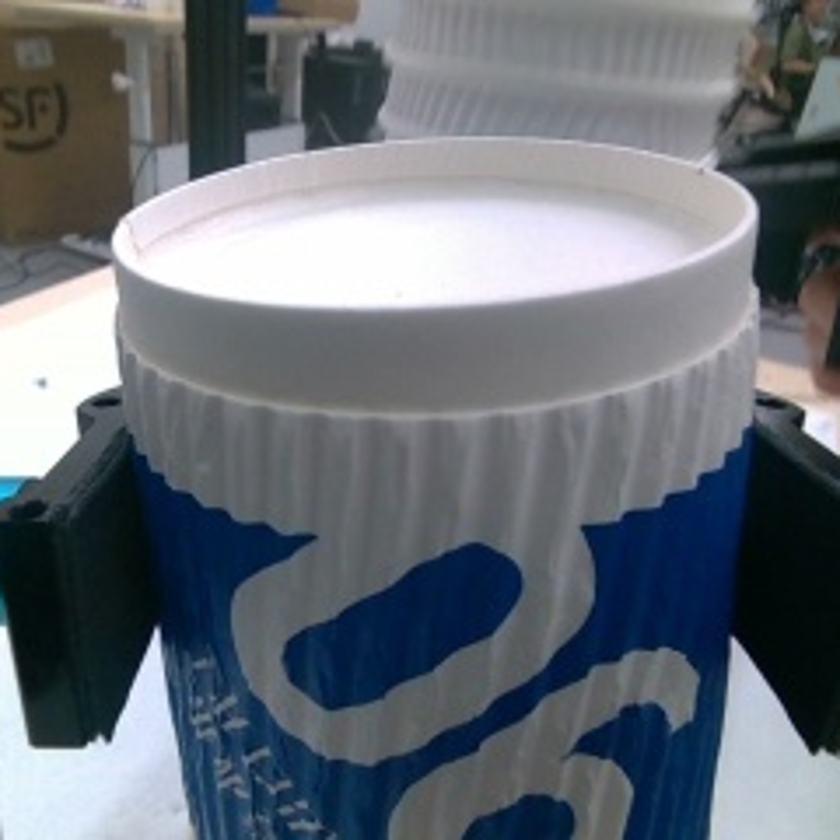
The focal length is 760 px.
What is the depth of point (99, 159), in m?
2.651
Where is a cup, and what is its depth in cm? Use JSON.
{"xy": [439, 320], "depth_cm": 5.7}
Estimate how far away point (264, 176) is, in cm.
10.4
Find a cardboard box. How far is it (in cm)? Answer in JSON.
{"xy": [33, 113], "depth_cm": 245.3}
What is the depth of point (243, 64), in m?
1.397
